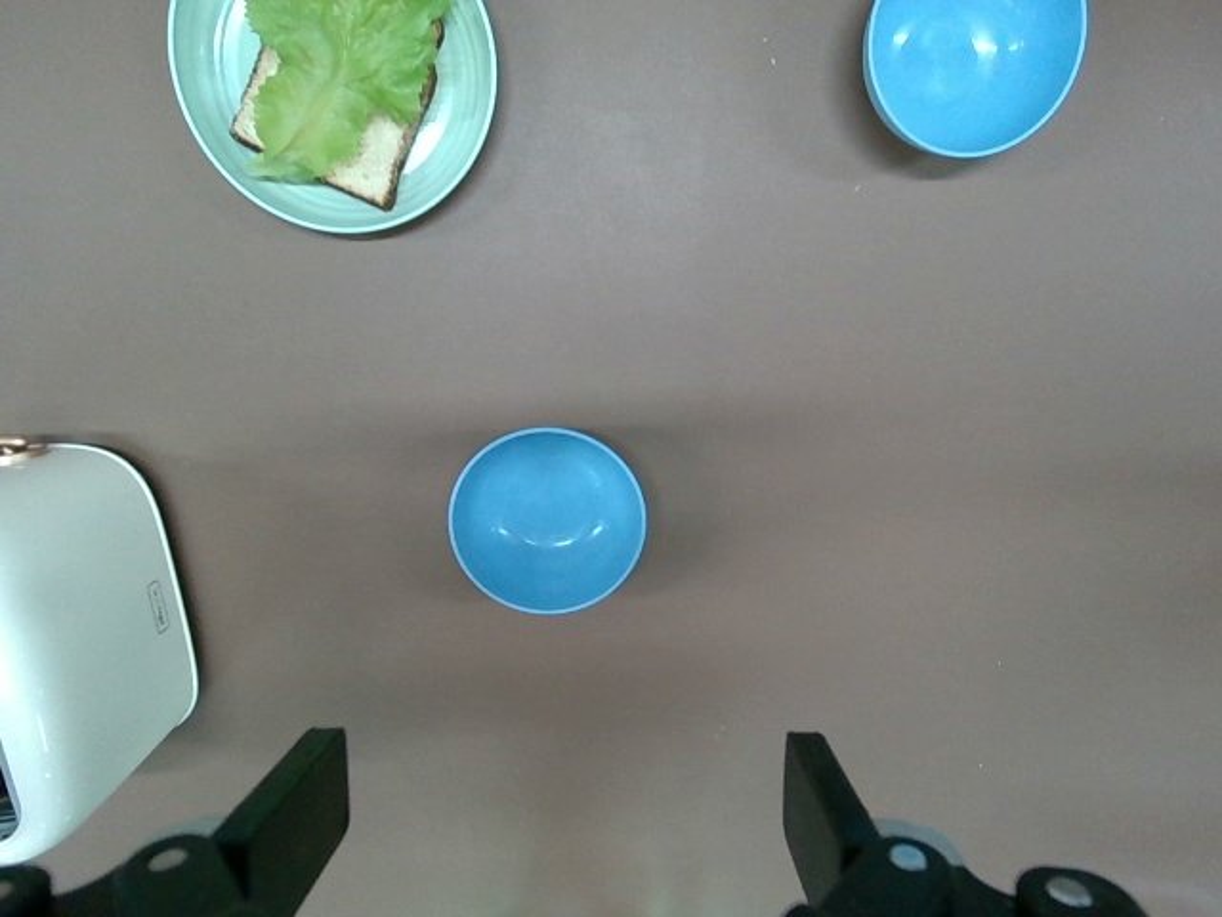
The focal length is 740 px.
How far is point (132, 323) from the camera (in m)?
0.508
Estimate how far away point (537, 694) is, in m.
0.594
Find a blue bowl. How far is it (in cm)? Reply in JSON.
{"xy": [545, 507], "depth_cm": 54.6}
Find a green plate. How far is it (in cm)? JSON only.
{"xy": [214, 46], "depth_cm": 45.8}
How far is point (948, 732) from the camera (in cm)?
61.9
